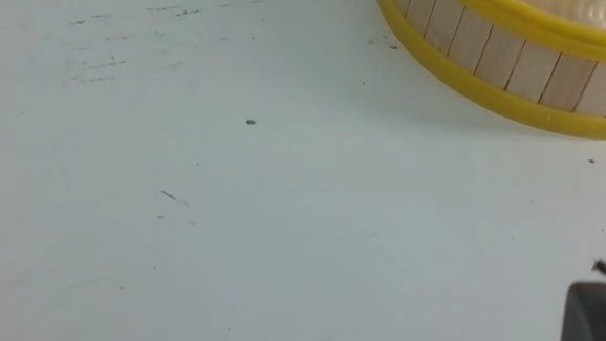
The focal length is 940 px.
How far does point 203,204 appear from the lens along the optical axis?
43.3cm

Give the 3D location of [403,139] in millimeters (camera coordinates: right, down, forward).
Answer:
(52, -16, 488)

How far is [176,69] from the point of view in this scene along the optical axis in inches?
19.16

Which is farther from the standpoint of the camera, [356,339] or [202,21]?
[202,21]

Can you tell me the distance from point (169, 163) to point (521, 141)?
0.622ft

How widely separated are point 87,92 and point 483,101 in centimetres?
20.8

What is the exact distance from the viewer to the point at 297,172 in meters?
0.46

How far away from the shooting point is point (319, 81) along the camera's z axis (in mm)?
503

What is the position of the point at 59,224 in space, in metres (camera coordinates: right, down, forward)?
(-0.104, 0.023, 0.411)

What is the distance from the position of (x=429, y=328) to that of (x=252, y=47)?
185 millimetres

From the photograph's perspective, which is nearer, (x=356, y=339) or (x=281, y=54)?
(x=356, y=339)

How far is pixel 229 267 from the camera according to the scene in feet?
1.35

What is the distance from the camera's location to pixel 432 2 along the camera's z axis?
48.4 centimetres

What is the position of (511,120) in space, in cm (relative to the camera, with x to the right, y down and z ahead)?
(11.3, -2.7, 51.1)

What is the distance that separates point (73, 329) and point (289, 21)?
227 mm

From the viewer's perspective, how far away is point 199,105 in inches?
18.61

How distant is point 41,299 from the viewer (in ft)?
1.26

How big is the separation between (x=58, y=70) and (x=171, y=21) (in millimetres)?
72

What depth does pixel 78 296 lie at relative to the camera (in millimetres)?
389

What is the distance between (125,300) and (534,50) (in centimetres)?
23.1
